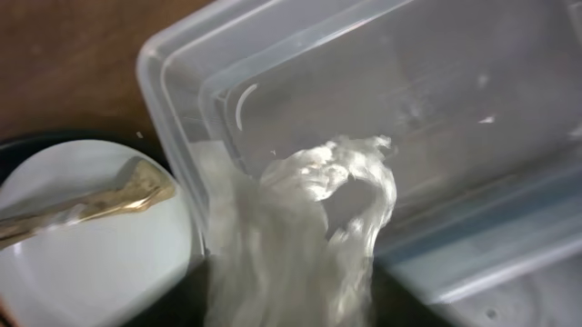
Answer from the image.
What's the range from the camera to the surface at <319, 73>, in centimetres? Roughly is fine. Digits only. 24
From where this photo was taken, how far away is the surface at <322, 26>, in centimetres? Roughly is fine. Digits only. 24
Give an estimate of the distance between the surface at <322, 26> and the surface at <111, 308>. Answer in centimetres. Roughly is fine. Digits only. 31
